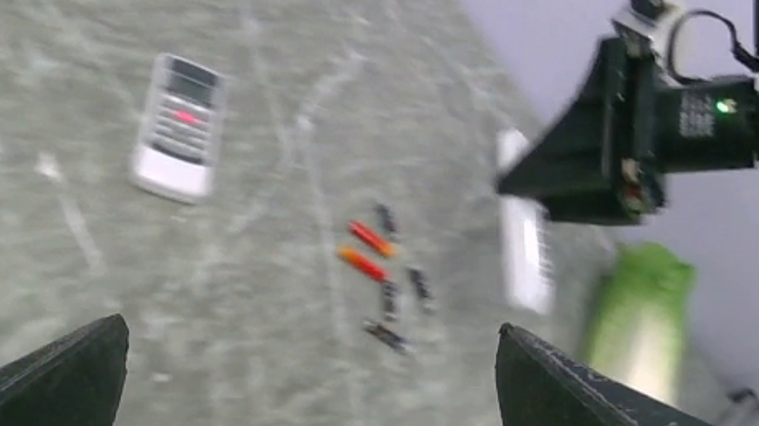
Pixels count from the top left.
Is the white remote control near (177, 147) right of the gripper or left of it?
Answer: Left.
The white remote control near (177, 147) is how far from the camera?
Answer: 47.4 cm.
